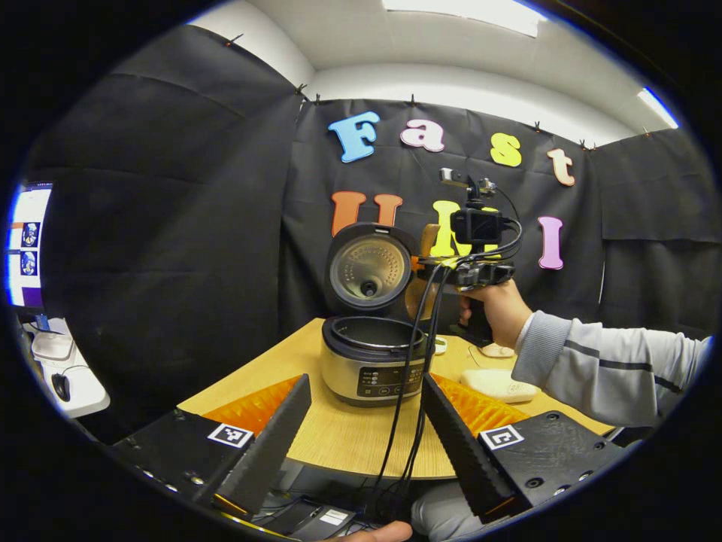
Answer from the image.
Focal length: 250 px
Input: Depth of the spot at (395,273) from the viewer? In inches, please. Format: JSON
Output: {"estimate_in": 22.9}
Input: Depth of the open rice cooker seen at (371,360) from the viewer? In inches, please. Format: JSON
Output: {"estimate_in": 15.0}
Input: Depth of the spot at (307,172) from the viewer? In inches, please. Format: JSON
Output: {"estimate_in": 41.2}
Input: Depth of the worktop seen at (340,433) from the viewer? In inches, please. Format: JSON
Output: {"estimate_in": 12.8}
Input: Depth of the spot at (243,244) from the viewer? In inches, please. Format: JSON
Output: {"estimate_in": 35.6}
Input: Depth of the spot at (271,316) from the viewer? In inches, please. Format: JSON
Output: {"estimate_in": 42.2}
